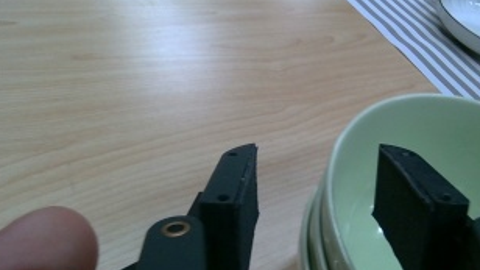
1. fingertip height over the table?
10.3 cm
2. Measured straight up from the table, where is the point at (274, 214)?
0.0 cm
